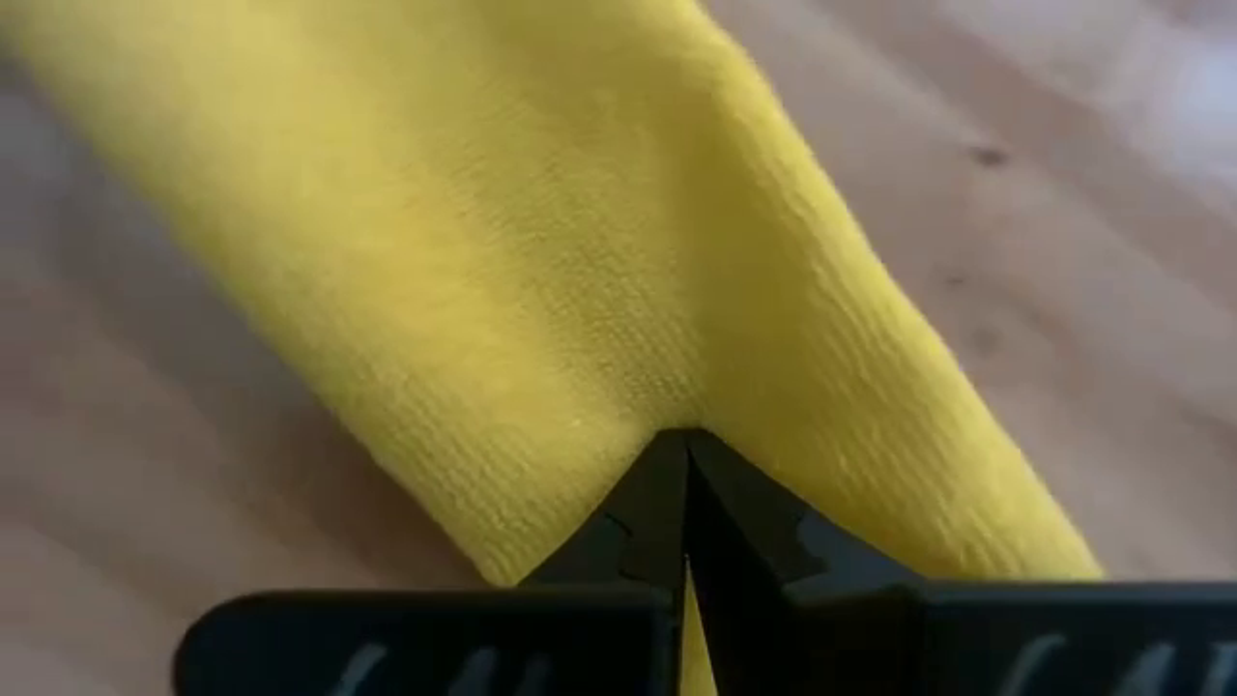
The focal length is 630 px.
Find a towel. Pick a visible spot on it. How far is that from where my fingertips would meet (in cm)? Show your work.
Where the fingertips would meet: at (688, 457), depth ≈ 10.9 cm
Towel: at (495, 194), depth ≈ 10.8 cm
Forward = object depth − fingertip depth = 10.8 − 10.9 = -0.1 cm
Right of the fingertips ≈ -3.3 cm
Down from the fingertips ≈ -4.5 cm
Straight-line distance = √(forward² + right² + down²) = √((-0.1)² + (-3.3)² + (-4.5)²) = 5.6 cm
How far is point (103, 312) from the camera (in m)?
0.10
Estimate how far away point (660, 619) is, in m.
0.03
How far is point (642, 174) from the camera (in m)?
0.11
